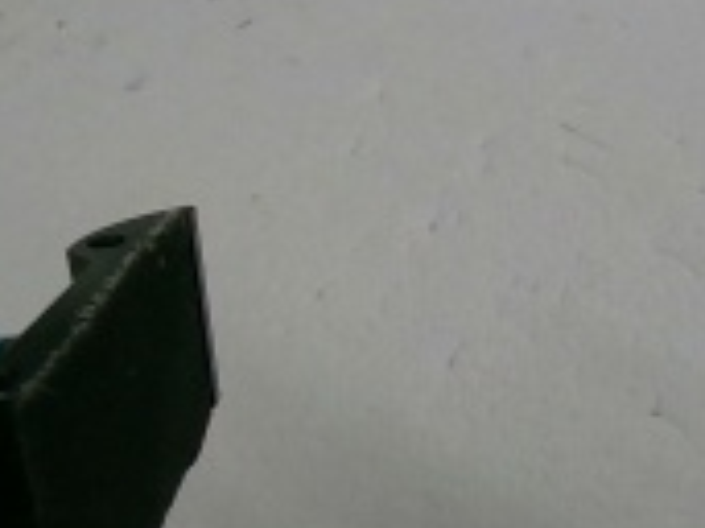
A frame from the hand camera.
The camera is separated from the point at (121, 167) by 0.196 metres.
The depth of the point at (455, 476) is 0.147 metres.
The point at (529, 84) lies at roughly 0.211 metres from the camera.
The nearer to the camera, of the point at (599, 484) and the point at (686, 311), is the point at (599, 484).
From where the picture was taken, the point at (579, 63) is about 0.215 metres away.
